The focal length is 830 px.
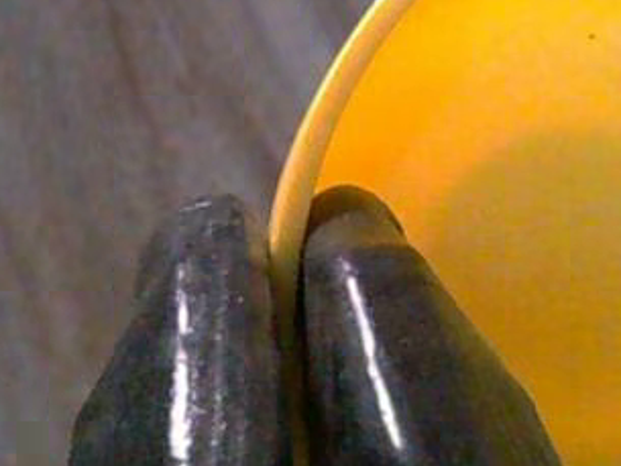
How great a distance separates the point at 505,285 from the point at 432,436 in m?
0.08

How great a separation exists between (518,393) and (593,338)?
0.08 meters

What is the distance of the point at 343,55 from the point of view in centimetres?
8.8

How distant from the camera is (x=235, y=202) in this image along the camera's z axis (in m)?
0.08

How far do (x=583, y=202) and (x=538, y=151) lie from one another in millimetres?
12

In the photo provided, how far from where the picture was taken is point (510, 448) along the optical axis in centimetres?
6.3

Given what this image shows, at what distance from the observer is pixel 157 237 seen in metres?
0.08

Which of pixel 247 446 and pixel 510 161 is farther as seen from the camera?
pixel 510 161

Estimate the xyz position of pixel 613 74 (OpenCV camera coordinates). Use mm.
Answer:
(51, -27, 141)

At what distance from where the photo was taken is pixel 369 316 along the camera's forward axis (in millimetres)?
70

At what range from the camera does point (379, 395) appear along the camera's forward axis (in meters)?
0.07

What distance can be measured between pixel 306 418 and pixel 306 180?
0.080 ft

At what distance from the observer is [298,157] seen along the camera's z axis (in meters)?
0.09

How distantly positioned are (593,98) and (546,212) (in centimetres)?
2.1

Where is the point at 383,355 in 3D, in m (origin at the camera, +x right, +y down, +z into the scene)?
(0.006, 0.010, 0.067)

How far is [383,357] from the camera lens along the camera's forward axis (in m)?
0.07

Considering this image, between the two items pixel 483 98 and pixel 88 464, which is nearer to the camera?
pixel 88 464

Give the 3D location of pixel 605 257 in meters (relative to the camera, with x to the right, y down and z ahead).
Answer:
(0.049, 0.004, 0.141)

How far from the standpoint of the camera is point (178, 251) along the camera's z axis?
0.07 meters

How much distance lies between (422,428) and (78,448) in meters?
0.03
